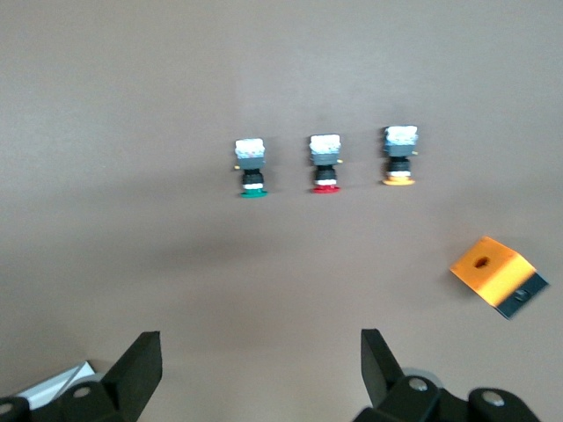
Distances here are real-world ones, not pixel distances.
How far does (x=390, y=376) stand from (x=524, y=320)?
552 mm

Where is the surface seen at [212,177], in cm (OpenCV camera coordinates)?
(-9.9, -4.9, 47.2)

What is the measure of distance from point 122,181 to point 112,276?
5.80 inches

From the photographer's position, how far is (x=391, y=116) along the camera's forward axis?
452mm

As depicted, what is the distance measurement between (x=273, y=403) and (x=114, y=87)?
0.541 m

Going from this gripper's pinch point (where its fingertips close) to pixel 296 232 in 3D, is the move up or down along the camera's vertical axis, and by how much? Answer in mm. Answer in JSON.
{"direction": "up", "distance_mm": 31}

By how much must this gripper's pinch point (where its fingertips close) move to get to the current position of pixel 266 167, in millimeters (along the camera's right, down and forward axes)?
(-13, -121, 305)

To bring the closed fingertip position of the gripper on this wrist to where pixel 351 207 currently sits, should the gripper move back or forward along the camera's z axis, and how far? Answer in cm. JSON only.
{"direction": "forward", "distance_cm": 31.9}

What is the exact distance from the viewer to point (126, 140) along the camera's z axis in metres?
0.458

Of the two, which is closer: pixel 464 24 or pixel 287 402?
pixel 464 24

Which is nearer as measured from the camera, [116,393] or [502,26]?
[116,393]

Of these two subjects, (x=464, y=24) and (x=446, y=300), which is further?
(x=446, y=300)

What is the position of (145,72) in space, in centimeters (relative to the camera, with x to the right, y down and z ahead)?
(-17.8, -18.1, 43.6)

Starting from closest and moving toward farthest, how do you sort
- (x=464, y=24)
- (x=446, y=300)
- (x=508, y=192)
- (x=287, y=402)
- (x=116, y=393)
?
1. (x=116, y=393)
2. (x=464, y=24)
3. (x=508, y=192)
4. (x=446, y=300)
5. (x=287, y=402)

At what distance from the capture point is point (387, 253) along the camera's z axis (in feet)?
1.644

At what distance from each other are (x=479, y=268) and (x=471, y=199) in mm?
98

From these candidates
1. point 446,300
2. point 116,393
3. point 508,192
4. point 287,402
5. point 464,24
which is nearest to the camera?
point 116,393

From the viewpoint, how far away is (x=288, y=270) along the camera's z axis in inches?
19.94

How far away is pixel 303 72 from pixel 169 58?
17.2cm

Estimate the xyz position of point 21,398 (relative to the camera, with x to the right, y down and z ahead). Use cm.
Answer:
(-7.7, 5.5, 10.0)

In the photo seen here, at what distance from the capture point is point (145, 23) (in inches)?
16.59

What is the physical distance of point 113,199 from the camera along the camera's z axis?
47.8 cm

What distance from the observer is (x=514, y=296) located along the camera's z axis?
1.440 ft

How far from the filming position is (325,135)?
0.436m

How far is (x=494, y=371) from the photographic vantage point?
1.818ft

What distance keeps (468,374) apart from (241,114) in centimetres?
54.7

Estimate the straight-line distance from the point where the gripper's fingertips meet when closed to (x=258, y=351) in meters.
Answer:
0.412
